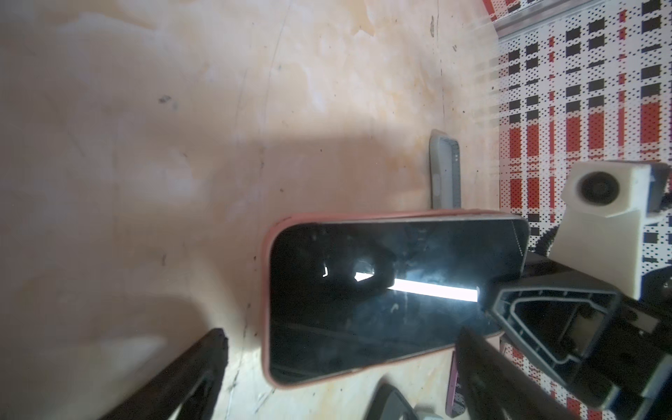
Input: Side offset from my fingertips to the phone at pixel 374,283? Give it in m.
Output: Right: 0.017 metres
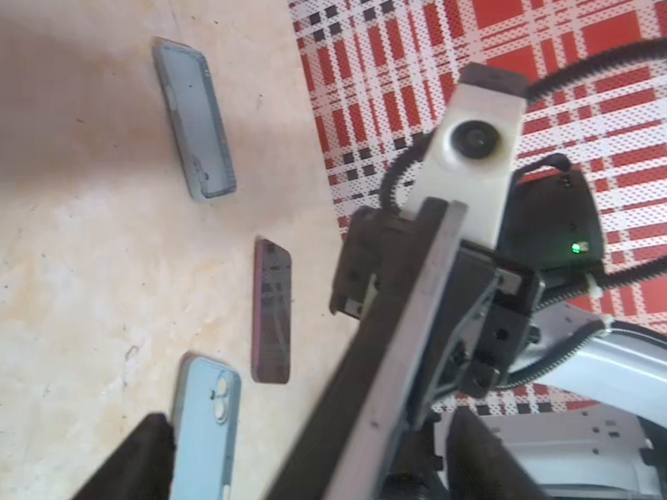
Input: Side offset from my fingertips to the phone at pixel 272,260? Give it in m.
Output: Left: 0.038 metres
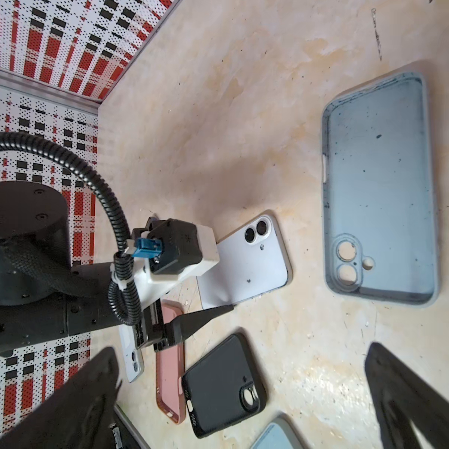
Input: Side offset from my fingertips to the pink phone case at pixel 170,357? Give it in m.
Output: Left: 0.102 metres
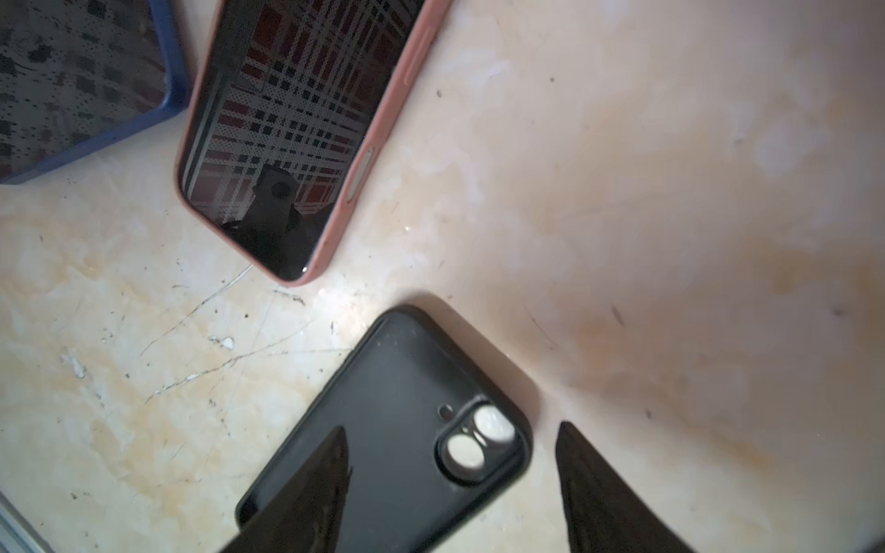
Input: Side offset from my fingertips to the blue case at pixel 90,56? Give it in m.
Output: Left: 0.147 metres
